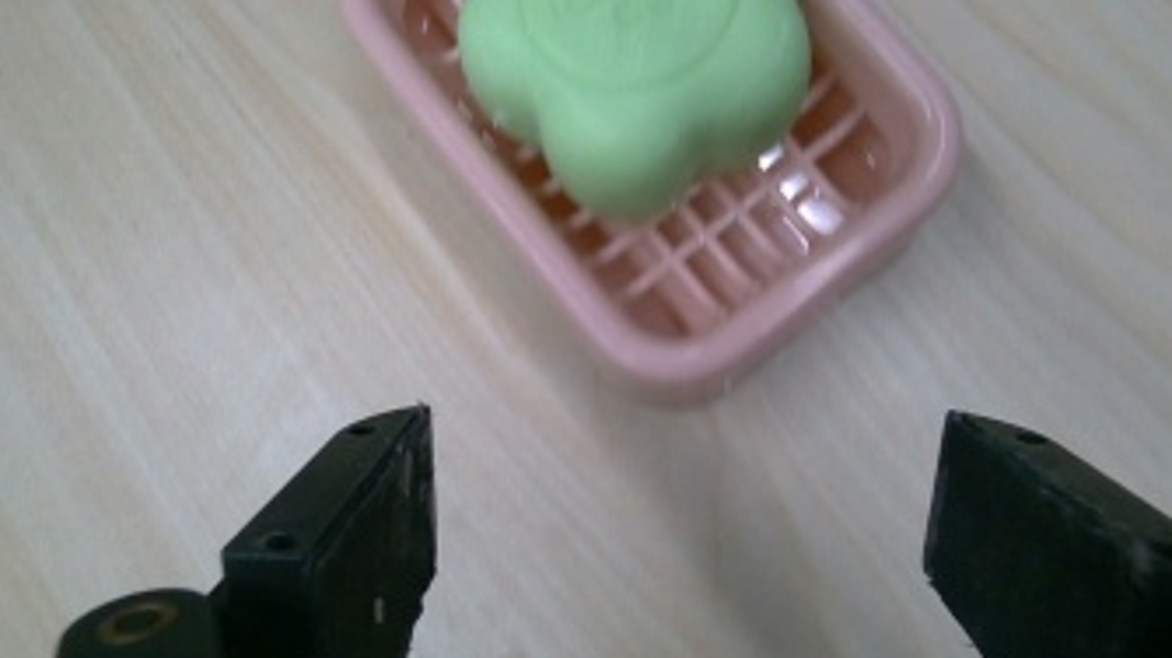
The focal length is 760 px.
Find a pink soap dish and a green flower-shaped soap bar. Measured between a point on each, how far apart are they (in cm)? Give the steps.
Pink soap dish: at (687, 288), depth ≈ 16.2 cm
Green flower-shaped soap bar: at (641, 75), depth ≈ 12.9 cm
Difference in the image plane ≈ 3.4 cm
Depth difference = 16.2 - 12.9 = 3.3 cm
Total distance = √(difference in the image plane² + depth difference²) = √(3.4² + 3.3²) = 4.7 cm
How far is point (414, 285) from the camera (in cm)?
18.3
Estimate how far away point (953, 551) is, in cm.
9.4
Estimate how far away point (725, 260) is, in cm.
16.2
